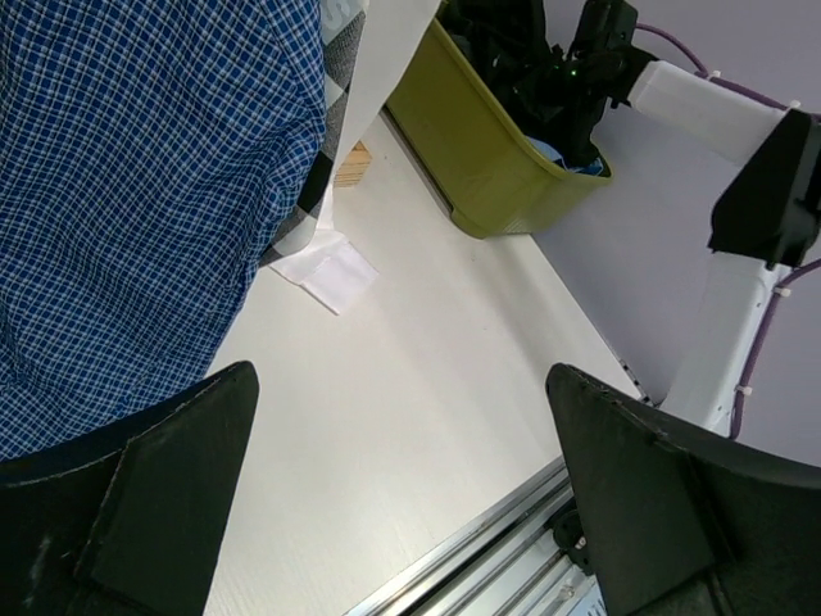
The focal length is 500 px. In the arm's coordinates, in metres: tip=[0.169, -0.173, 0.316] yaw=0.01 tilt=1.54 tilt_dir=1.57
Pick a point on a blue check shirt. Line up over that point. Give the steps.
Blue check shirt: at (160, 121)
Spot straight below the gripper: (193, 567)
Gap right in the image ≈ -0.105 m
Gap up in the image ≈ 0.149 m
Image right, in the arm's axes = (cos(yaw), sin(yaw)) = (cos(0.01), sin(0.01)) = (1.000, 0.010)
Image up, in the arm's axes = (-sin(yaw), cos(yaw)) = (-0.010, 1.000)
Move = gap right * image right + gap up * image up = -0.105 * (1.000, 0.010) + 0.149 * (-0.010, 1.000) = (-0.106, 0.148) m
Goal = tip + move = (0.169, -0.173) + (-0.106, 0.148) = (0.063, -0.025) m
Distance to move = sqrt((-0.106)^2 + 0.148^2) = 0.182 m
Lined up before moving (within 0.02 m)? 0.182 >= 0.02, so no
